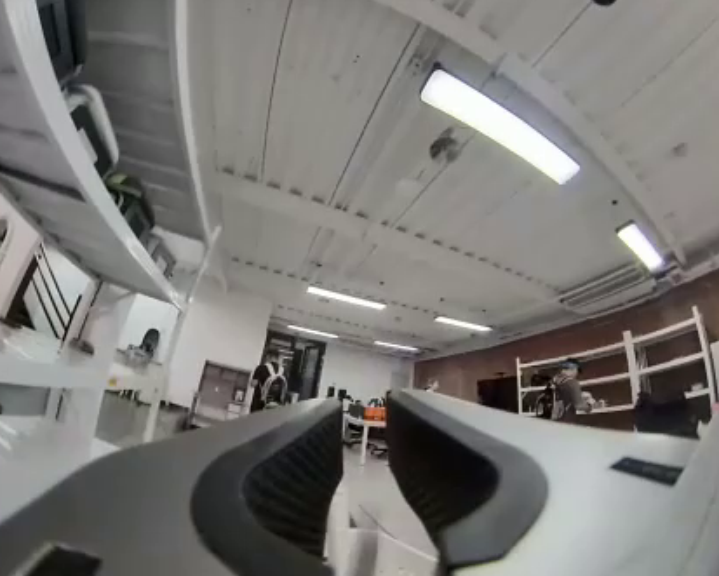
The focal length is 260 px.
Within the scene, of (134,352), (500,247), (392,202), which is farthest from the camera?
(134,352)

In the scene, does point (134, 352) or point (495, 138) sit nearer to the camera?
point (495, 138)

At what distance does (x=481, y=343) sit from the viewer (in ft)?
14.32

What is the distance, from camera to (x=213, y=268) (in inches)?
131.29

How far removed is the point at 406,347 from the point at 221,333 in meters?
3.01

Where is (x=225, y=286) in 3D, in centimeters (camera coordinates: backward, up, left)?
(-376.0, 1.0, 206.3)

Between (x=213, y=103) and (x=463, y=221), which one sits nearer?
(x=213, y=103)

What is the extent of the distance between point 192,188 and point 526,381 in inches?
174.10

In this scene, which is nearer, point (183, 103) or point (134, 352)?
point (183, 103)

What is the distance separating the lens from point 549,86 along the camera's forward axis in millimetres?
1071

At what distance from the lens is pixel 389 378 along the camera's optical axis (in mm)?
4525

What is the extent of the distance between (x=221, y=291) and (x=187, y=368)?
1.31 m

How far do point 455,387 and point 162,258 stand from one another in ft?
16.03

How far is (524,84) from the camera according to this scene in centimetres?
101.9

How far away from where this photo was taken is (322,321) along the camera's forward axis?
435.4 cm

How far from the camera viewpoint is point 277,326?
13.581 ft

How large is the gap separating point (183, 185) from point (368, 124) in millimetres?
1255

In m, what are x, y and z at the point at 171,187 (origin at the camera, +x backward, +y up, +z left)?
(-0.969, 0.449, 0.846)

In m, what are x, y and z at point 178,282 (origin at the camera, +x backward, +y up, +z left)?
(-3.731, 0.054, 2.937)

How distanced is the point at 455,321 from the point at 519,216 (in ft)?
6.51

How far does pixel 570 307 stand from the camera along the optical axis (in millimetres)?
3092

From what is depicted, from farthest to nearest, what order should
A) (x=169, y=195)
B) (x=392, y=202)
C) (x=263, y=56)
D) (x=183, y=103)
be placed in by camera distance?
(x=392, y=202) → (x=263, y=56) → (x=169, y=195) → (x=183, y=103)

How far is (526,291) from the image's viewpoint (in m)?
3.07
